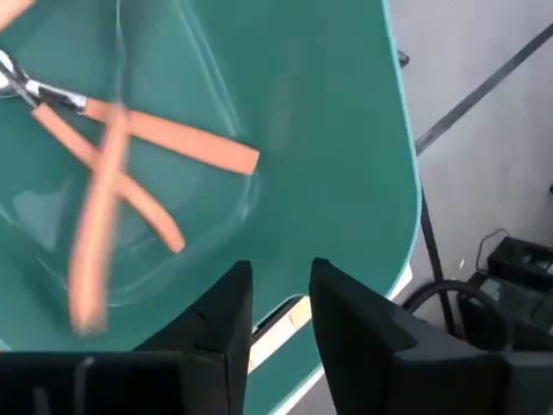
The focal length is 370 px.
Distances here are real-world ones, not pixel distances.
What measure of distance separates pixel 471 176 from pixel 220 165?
2182 millimetres

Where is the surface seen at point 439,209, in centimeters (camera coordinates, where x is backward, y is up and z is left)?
(-200.1, -0.9, -84.1)

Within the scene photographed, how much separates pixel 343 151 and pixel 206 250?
0.111 m

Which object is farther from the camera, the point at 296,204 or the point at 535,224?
the point at 535,224

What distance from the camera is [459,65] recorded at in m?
1.836

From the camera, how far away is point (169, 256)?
0.237m

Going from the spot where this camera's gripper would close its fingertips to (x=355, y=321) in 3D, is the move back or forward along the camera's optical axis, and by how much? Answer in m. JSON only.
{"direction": "back", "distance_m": 0.035}

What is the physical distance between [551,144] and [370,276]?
120.17 inches

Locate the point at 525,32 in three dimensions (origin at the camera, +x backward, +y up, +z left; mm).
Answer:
(-2137, 954, -1358)

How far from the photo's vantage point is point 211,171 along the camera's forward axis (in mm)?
242

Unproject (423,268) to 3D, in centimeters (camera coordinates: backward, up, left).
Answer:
(-201.8, -31.8, -76.6)

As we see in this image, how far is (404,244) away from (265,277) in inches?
3.08

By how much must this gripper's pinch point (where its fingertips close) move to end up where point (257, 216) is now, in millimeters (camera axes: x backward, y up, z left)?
(-146, 13, 16)

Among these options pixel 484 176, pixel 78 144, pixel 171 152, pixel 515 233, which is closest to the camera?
pixel 78 144

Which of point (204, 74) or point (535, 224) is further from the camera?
point (535, 224)

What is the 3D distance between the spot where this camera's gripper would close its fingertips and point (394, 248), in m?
0.098

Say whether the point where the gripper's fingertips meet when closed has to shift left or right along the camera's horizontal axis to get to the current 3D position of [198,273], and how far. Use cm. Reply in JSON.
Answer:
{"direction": "left", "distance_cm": 5.3}

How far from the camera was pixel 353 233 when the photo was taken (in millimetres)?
206

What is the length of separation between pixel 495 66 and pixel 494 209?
834 mm

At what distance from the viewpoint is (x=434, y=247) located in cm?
204.7

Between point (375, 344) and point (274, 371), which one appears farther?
point (274, 371)

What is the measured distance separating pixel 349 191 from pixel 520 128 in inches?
102.01

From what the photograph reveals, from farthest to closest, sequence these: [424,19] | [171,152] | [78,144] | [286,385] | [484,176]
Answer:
[484,176] > [424,19] > [171,152] > [78,144] > [286,385]

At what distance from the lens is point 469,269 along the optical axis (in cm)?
232.4

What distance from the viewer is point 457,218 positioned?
2129mm

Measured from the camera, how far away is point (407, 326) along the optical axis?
6.9 centimetres

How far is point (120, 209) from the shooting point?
21.4 cm
